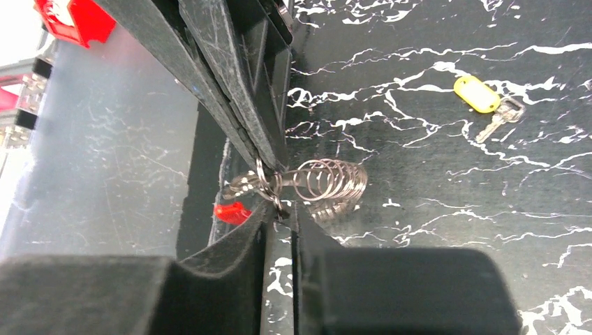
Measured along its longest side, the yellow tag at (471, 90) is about 4.8 centimeters.
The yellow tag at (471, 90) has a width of 2.4 centimeters.
